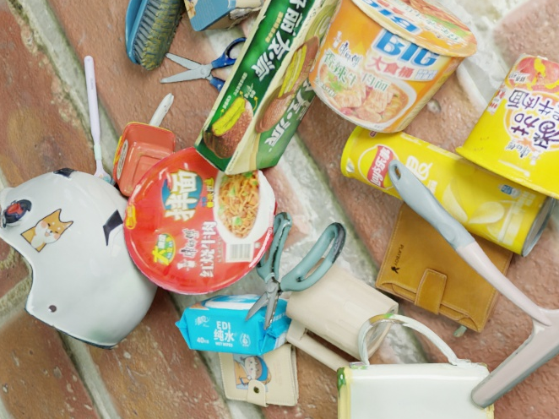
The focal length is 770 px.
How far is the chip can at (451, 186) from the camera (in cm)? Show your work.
Opposite edges: (346, 139), (543, 229)
Actual size across the line of sight ≈ 22.8 cm
Size in the image = √((543 - 346)² + (229 - 139)²) = 217 px
Depth = focal length × actual size / size in the image = 770 × 22.8 / 217 = 80.9 cm
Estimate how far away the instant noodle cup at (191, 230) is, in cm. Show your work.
Opposite edges: (124, 220), (273, 220)
Actual size across the line of sight ≈ 18.9 cm
Size in the image = 273 - 124 = 149 px
Depth = focal length × actual size / size in the image = 770 × 18.9 / 149 = 97.7 cm
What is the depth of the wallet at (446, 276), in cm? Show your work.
Opposite edges: (386, 250), (495, 299)
Actual size across the line of sight ≈ 13.2 cm
Size in the image = √((495 - 386)² + (299 - 250)²) = 120 px
Depth = focal length × actual size / size in the image = 770 × 13.2 / 120 = 84.7 cm
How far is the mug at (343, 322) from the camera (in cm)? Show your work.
Opposite edges: (290, 292), (378, 347)
Actual size across the line of sight ≈ 12.2 cm
Size in the image = √((378 - 290)² + (347 - 292)²) = 104 px
Depth = focal length × actual size / size in the image = 770 × 12.2 / 104 = 90.3 cm
